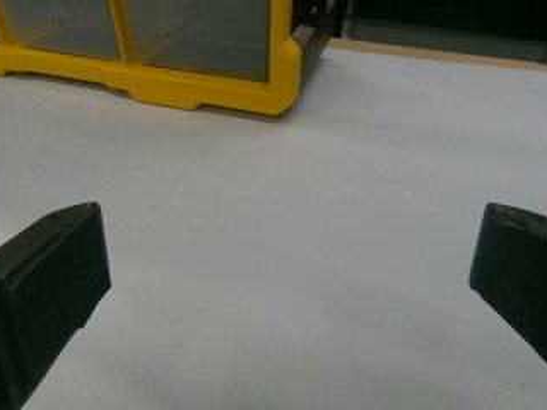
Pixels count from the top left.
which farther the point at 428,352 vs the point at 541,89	the point at 541,89
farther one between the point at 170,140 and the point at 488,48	the point at 488,48
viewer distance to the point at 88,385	13.2 cm
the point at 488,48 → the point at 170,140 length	157.4 cm
